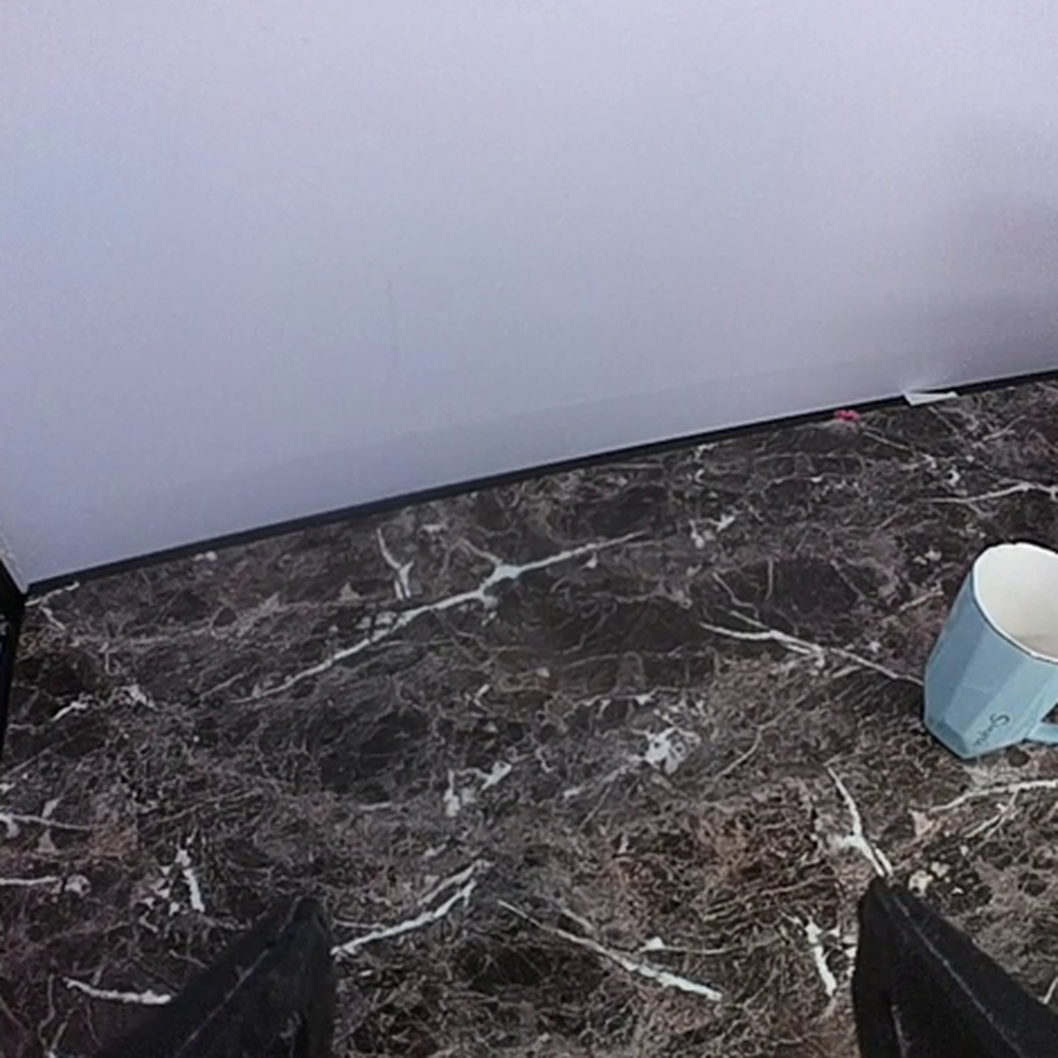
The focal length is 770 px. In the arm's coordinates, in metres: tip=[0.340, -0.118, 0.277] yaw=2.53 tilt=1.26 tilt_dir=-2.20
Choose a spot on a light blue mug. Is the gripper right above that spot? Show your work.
Light blue mug: at (984, 651)
Spot straight below the gripper: below the picture
Gap right in the picture ≈ 0.203 m
Gap up in the picture ≈ 0.184 m
Picture right, in the arm's axes = (cos(yaw), sin(yaw)) = (cos(2.53), sin(2.53)) = (-0.819, 0.574)
Picture up, in the arm's axes = (-sin(yaw), cos(yaw)) = (-0.574, -0.819)
Move = gap right · picture right + gap up · picture up = 0.203 · (-0.819, 0.574) + 0.184 · (-0.574, -0.819) = (-0.272, -0.034) m
Target = tip + move = (0.340, -0.118) + (-0.272, -0.034) = (0.068, -0.152) m
Distance to move = √((-0.272)² + (-0.034)²) = 0.274 m
Lined up (within 0.02 m)? 0.274 ≥ 0.02, so no
